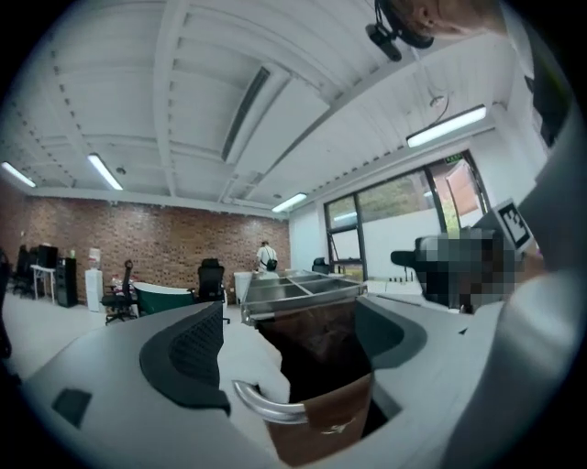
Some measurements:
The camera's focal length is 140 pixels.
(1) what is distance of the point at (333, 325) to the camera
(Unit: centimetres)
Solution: 35.1 centimetres.
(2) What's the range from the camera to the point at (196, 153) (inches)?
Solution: 71.4 inches.
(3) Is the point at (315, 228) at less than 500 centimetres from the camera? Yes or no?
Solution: Yes.
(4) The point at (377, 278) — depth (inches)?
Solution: 105.0 inches.
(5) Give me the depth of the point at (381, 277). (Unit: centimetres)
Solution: 260.5 centimetres.
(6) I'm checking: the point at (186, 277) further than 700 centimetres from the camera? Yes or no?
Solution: No.
